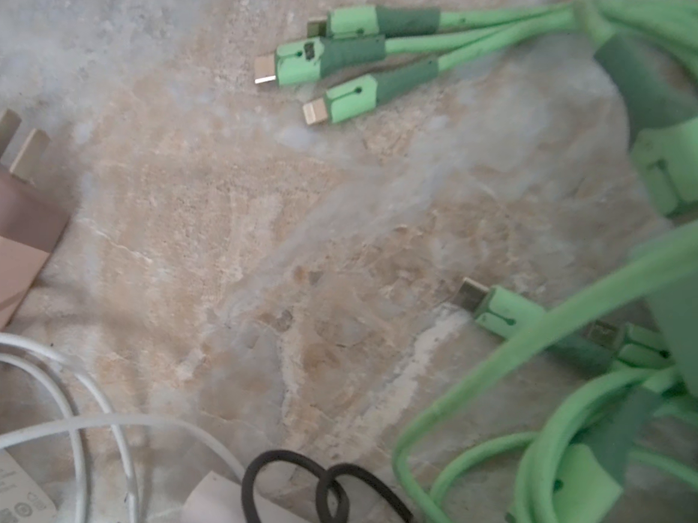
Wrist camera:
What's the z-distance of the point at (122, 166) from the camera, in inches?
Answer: 5.0 inches.
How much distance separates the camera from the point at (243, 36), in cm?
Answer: 13.9 centimetres.
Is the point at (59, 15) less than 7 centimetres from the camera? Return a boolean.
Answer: False
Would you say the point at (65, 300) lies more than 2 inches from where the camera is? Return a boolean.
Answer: True
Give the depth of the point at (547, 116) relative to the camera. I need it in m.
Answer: 0.134 metres.
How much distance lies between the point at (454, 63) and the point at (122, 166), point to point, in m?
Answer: 0.106 metres.
